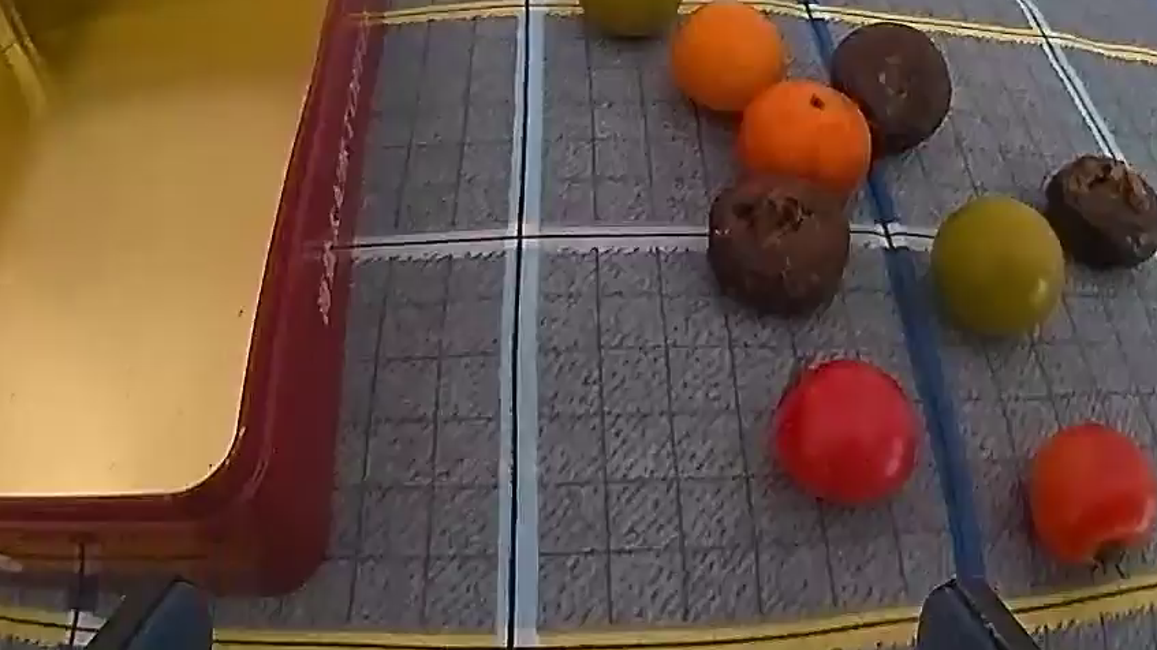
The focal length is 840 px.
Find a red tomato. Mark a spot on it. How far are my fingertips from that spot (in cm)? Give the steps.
Where the fingertips would meet: pixel (558, 553), depth ≈ 13.1 cm
Red tomato: pixel (842, 430), depth ≈ 16.6 cm
Forward = object depth - fingertip depth = 16.6 - 13.1 = 3.5 cm
Right of the fingertips ≈ 5.8 cm
Down from the fingertips ≈ -1.5 cm
Total distance = √(forward² + right² + down²) = √(3.5² + 5.8² + (-1.5)²) = 6.9 cm
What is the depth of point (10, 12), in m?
0.28
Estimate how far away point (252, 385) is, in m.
0.14
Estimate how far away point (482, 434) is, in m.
0.19
